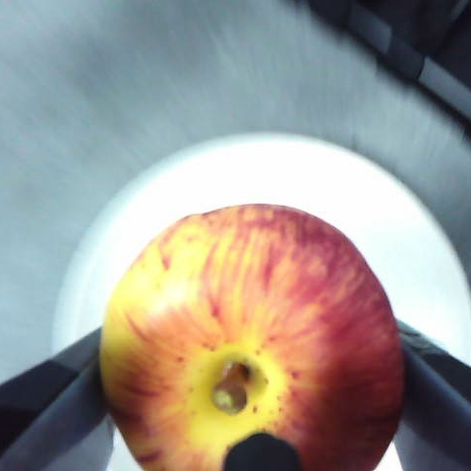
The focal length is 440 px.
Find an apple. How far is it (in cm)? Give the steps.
Position in the image: (252, 338)
Edges: (101, 337), (398, 337)
Apparent size = 398 - 101 = 297 px
True size ≈ 6.8 cm
Distance = focal length · true size / apparent size = 440 · 6.8 / 297 = 10.1 cm
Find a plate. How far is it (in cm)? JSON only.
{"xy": [424, 255], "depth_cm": 23.0}
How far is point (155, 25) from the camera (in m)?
0.299
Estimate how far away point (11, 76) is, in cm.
30.5
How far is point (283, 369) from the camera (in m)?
0.093
